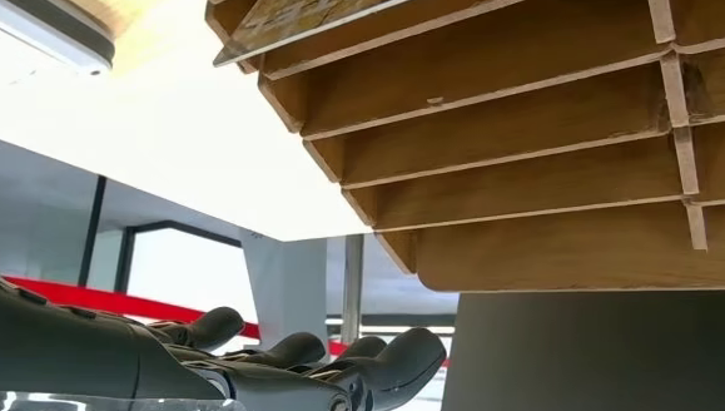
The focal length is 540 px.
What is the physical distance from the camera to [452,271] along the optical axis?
212 millimetres

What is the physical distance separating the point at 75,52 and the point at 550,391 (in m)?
0.276

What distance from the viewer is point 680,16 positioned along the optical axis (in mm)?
123

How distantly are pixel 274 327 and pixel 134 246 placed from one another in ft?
8.380

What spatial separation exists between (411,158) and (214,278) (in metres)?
3.678

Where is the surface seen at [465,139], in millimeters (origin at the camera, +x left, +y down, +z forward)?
(-30, -20, 167)

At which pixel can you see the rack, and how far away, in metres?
[552,122], 0.155 metres

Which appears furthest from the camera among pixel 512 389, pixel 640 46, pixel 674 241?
pixel 512 389

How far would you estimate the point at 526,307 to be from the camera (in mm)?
250

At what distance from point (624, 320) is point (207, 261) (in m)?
3.632

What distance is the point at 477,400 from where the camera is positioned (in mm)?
236

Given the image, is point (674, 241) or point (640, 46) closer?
point (640, 46)

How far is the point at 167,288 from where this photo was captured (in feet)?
11.196

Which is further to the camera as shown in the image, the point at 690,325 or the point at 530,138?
the point at 690,325

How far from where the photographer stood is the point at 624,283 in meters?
0.181

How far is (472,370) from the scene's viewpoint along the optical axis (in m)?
0.244

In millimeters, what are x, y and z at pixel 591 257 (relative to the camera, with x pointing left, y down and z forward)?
(-76, 18, 188)

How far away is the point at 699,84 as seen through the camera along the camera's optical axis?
13.9 cm
